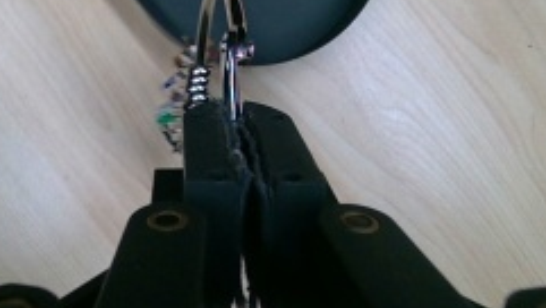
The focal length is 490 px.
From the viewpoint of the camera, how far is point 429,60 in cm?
34.1

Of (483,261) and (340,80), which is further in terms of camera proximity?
(483,261)

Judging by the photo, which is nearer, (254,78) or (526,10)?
(254,78)

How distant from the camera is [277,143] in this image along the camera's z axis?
0.308 ft

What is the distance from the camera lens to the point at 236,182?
8.2 centimetres

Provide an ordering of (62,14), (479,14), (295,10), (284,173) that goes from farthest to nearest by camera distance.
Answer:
(479,14)
(295,10)
(62,14)
(284,173)

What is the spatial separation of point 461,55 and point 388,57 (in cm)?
5.0

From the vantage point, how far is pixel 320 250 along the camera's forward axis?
0.250 ft

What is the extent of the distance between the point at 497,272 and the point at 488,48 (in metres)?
0.156

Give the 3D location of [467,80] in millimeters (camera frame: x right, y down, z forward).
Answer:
(127, -50, 349)

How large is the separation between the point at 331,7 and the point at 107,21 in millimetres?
142

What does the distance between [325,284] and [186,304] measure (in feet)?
0.079

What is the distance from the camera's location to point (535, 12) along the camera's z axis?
353 millimetres

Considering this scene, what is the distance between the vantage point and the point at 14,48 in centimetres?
27.9

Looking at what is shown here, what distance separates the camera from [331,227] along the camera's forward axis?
0.248 feet

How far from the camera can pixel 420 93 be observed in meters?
0.343

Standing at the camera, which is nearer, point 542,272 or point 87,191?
point 87,191

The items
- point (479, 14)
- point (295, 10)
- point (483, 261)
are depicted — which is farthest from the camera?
point (483, 261)

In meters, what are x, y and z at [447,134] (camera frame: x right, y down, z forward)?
(0.114, -0.014, 0.352)

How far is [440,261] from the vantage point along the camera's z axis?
1.206ft

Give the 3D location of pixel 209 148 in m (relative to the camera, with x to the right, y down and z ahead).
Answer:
(-0.012, -0.001, 0.091)

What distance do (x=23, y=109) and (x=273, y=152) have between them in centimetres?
25.1
